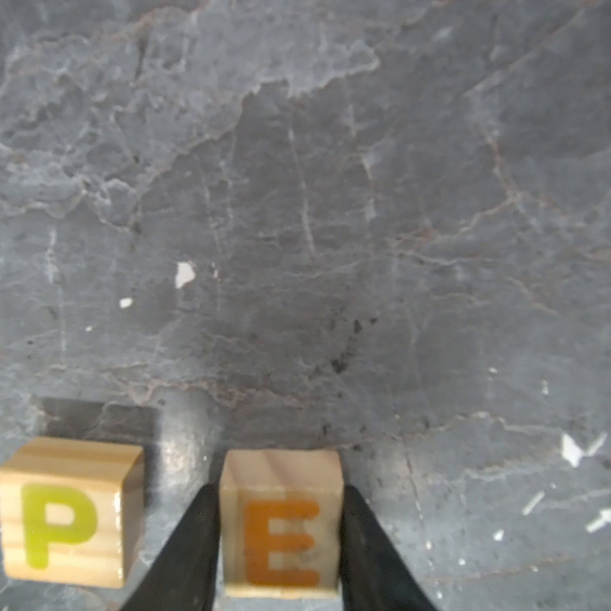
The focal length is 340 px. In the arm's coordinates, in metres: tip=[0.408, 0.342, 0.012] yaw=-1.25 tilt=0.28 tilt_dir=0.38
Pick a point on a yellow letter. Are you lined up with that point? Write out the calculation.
Yellow letter: pixel (43, 533)
Where the gripper would land: (284, 501)
Gap right in the picture ≈ -0.059 m
Gap up in the picture ≈ 0.002 m
Picture right, in the arm's axes = (cos(yaw), sin(yaw)) = (cos(-1.25), sin(-1.25)) = (0.315, -0.949)
Picture up, in the arm's axes = (-sin(yaw), cos(yaw)) = (0.949, 0.315)
Move = gap right * picture right + gap up * picture up = -0.059 * (0.315, -0.949) + 0.002 * (0.949, 0.315) = (-0.017, 0.057) m
Target = tip + move = (0.408, 0.342) + (-0.017, 0.057) = (0.391, 0.399) m
Length of the move = sqrt((-0.017)^2 + 0.057^2) = 0.059 m
Lined up (within 0.02 m)? 0.059 >= 0.02, so no
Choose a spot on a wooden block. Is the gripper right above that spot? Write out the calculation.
Wooden block: pixel (71, 487)
Where the gripper would land: (284, 501)
Gap right in the picture ≈ -0.050 m
Gap up in the picture ≈ 0.014 m
Picture right, in the arm's axes = (cos(yaw), sin(yaw)) = (cos(-1.25), sin(-1.25)) = (0.315, -0.949)
Picture up, in the arm's axes = (-sin(yaw), cos(yaw)) = (0.949, 0.315)
Move = gap right * picture right + gap up * picture up = -0.050 * (0.315, -0.949) + 0.014 * (0.949, 0.315) = (-0.002, 0.052) m
Target = tip + move = (0.408, 0.342) + (-0.002, 0.052) = (0.406, 0.394) m
Length of the move = sqrt((-0.002)^2 + 0.052^2) = 0.052 m
Lined up (within 0.02 m)? 0.052 >= 0.02, so no
